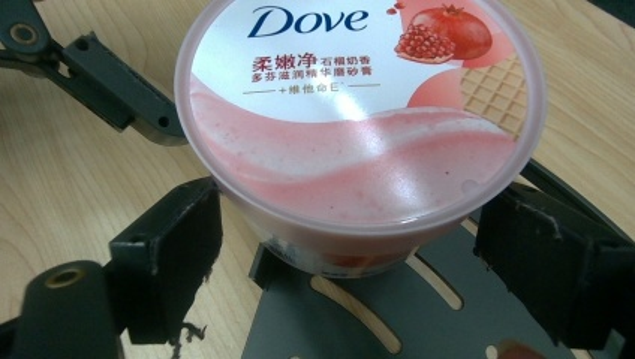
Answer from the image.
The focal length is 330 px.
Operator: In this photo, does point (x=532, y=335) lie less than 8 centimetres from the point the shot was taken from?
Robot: no
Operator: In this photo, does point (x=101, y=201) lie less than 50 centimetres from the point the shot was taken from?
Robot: yes
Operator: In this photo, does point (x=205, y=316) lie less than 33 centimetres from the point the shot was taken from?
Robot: yes
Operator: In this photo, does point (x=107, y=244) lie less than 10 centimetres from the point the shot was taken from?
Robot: no
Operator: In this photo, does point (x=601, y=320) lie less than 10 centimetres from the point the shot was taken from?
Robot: yes
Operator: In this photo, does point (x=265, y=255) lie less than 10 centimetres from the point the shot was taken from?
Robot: no
